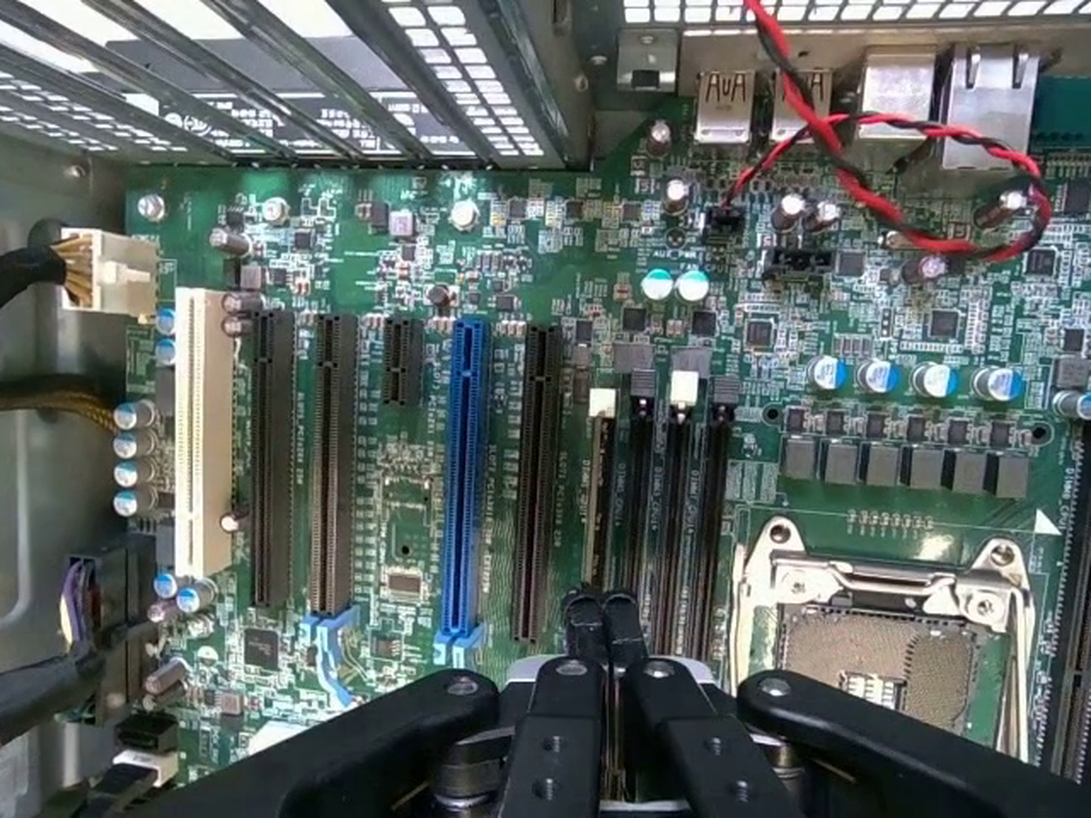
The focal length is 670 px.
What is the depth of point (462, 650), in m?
0.185
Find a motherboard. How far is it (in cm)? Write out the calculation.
Location: (456, 399)
Edge pixels: (120, 448), (1077, 425)
Apparent size = sqrt((1077 - 120)**2 + (448 - 425)**2) = 957 px
True size ~ 26.9 cm
Depth = focal length * true size / apparent size = 670 * 26.9 / 957 = 18.8 cm
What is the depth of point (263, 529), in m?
0.200
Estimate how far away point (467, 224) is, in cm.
18.9
